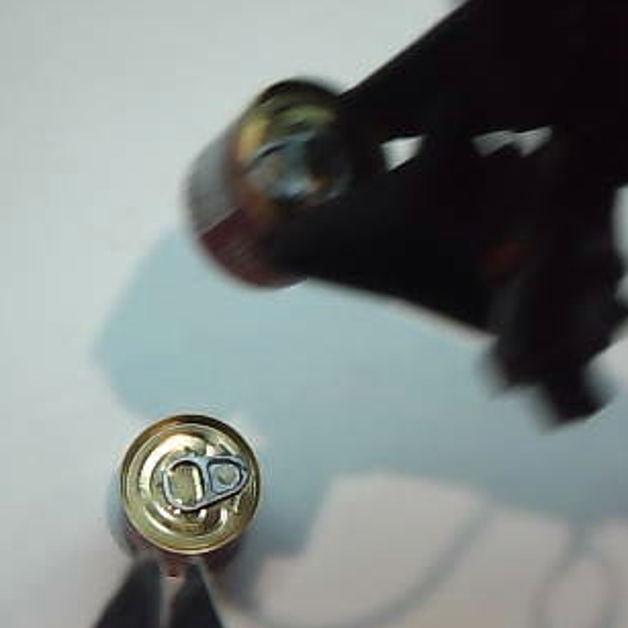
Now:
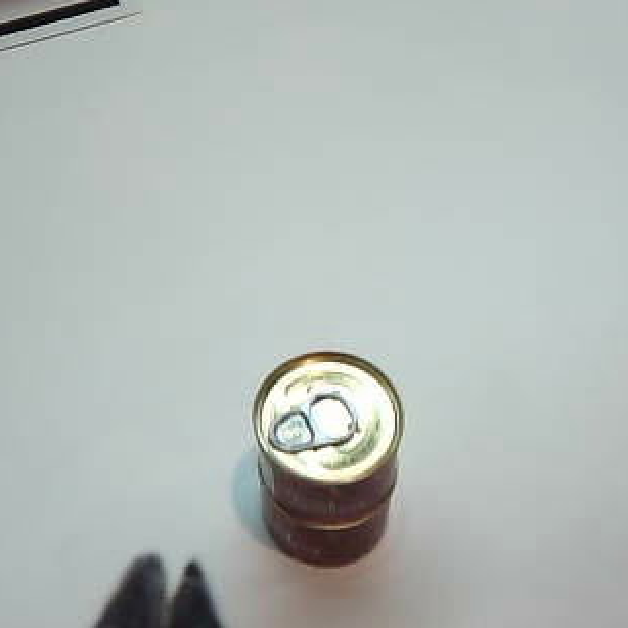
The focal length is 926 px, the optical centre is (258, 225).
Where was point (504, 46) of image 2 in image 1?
out of view
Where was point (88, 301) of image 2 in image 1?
out of view
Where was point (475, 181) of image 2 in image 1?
hidden
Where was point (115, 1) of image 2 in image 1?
out of view
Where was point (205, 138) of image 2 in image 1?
[64, 94]
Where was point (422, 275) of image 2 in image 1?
hidden
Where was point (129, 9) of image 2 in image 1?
out of view
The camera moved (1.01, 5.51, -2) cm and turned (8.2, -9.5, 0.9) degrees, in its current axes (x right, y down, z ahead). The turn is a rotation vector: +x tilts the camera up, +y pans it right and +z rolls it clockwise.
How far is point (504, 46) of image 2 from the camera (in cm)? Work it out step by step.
Same point in image 1: out of view, so can't triangulate
Depth ≈ 60.0 cm
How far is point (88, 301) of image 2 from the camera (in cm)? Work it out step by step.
Same point in image 1: out of view, so can't triangulate
Depth ≈ 46.6 cm
